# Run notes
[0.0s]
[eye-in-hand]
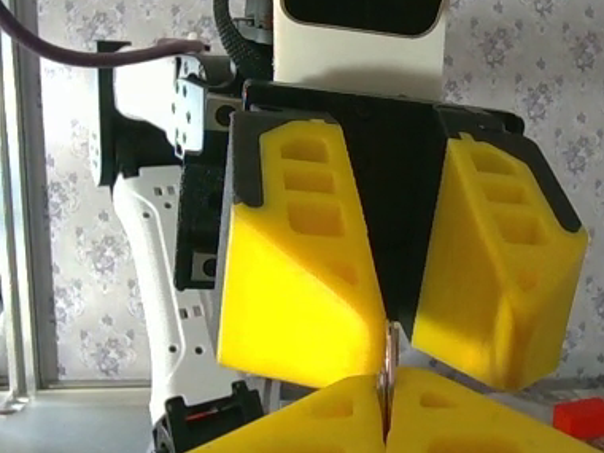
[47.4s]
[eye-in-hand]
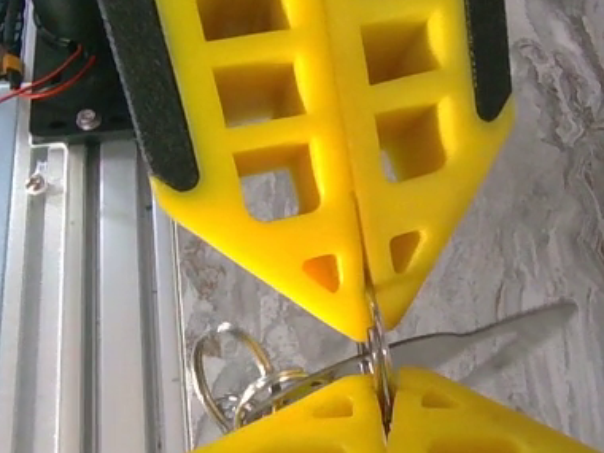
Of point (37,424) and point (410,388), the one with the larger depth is point (37,424).
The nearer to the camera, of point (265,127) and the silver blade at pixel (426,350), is point (265,127).
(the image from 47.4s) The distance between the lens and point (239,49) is 76 mm.
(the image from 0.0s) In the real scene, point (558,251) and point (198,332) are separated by 370 mm, point to point.
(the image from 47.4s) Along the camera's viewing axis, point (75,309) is 353 mm out.
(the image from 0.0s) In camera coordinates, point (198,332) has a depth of 465 mm.
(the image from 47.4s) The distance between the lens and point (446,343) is 349 mm.
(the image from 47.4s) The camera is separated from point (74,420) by 327 mm.
